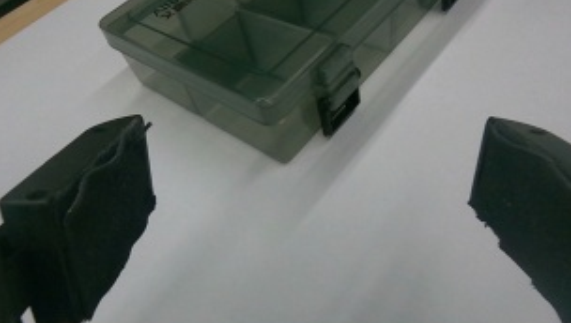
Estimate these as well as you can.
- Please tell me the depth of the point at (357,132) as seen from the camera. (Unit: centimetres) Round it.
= 20
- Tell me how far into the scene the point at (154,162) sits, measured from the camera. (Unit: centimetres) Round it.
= 22
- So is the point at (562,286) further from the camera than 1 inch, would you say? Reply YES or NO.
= YES
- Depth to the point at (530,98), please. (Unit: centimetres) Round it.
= 20
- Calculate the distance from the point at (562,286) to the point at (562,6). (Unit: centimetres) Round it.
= 23
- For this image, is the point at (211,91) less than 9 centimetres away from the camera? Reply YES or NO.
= NO
